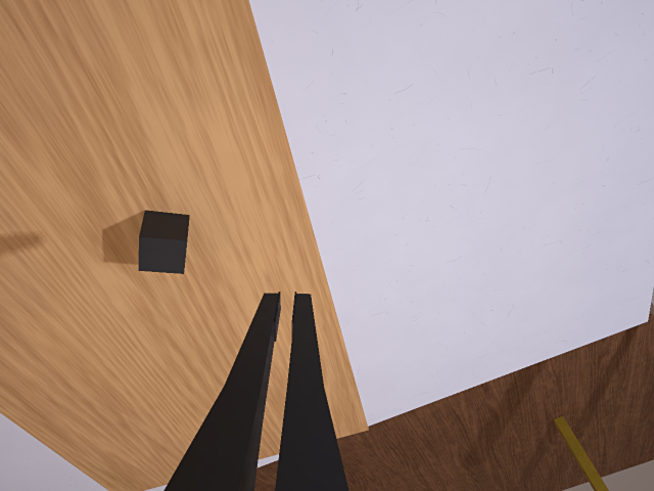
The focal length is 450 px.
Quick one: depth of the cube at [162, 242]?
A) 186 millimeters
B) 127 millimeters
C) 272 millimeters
C
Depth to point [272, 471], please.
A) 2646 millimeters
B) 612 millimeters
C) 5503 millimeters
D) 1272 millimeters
A
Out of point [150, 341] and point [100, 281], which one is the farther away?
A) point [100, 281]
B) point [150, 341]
B
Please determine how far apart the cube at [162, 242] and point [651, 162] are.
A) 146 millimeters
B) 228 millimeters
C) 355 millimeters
C
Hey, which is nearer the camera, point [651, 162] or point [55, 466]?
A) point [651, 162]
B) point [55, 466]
A
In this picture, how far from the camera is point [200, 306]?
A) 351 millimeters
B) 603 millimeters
A
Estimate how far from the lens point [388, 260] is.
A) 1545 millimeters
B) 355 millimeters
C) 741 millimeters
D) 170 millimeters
B
